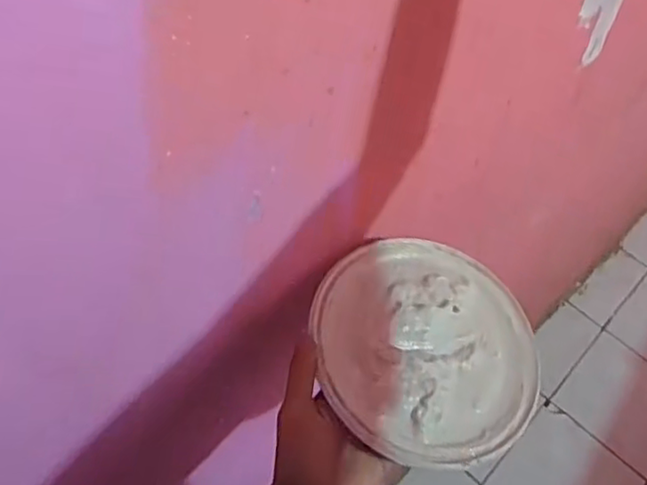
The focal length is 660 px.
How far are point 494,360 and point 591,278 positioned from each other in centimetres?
157.8

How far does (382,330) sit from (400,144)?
136 millimetres

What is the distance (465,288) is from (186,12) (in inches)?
12.96

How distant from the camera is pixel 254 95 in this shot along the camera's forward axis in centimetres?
33.4

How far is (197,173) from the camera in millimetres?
343

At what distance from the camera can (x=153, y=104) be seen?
0.288 meters

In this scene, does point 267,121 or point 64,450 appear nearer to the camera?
point 267,121

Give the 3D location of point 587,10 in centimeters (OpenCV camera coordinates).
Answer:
(25.5, -22.4, 60.8)

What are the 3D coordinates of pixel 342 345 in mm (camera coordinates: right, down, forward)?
(14, 73, 470)

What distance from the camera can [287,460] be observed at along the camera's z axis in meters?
0.447

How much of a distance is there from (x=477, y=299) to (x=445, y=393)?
0.088m

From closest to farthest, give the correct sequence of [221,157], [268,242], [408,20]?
[221,157] → [408,20] → [268,242]

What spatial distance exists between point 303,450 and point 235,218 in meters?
0.167

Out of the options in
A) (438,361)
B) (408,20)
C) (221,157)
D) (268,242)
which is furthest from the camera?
(438,361)

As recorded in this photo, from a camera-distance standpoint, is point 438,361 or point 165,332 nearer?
point 165,332

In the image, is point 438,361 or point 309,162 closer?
point 309,162

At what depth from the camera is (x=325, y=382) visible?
455mm

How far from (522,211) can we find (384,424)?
0.501 meters

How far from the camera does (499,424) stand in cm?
47.0

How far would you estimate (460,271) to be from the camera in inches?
20.93

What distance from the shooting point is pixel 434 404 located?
1.510 feet

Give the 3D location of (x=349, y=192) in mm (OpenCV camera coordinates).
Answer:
(19, -36, 472)

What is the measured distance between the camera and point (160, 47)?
0.898 ft
